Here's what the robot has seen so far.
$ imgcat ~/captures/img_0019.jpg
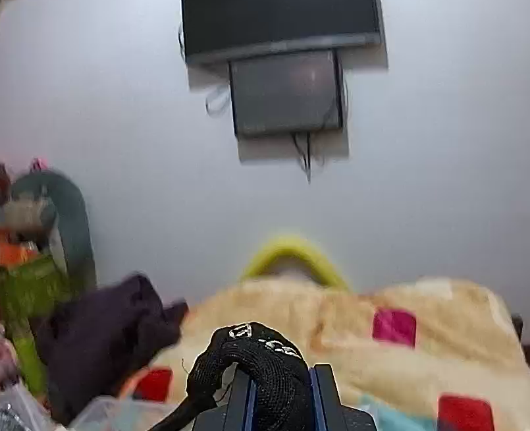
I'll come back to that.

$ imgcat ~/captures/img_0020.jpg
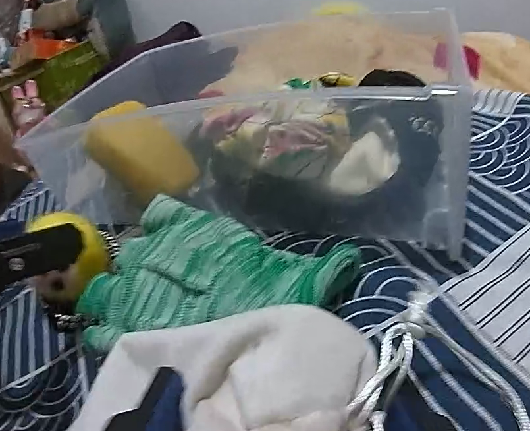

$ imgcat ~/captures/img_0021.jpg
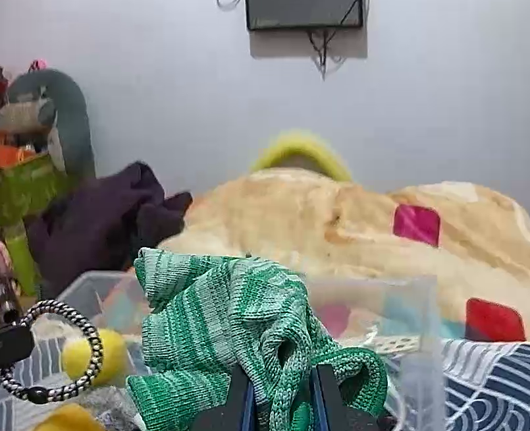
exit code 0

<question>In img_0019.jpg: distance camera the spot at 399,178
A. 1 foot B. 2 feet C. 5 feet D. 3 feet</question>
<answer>C.</answer>
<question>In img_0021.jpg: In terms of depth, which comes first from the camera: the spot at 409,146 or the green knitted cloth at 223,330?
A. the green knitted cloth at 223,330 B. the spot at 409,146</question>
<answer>A.</answer>
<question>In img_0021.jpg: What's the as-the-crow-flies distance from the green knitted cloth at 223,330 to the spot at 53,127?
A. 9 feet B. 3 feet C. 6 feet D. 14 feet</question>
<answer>C.</answer>
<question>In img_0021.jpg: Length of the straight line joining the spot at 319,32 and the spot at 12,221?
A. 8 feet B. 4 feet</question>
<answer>B.</answer>
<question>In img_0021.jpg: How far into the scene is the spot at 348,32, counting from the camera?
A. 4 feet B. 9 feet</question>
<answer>A.</answer>
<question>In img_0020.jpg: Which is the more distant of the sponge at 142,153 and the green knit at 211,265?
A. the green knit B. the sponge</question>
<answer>B.</answer>
